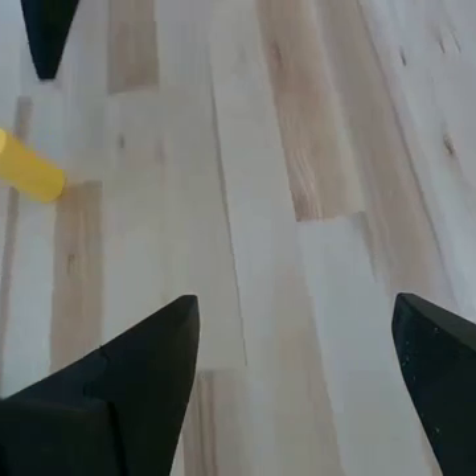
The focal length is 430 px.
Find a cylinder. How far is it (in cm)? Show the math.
Pixel: (17, 167)
Endpoints: (7, 183), (28, 147)
Apparent size = √((28 − 7)² + (183 − 147)²) = 42 px
Real size ≈ 2.9 cm
Depth = focal length × real size / apparent size = 430 × 2.9 / 42 = 29.7 cm
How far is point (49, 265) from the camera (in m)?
0.308
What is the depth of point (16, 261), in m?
0.316
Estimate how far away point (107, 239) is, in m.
0.304
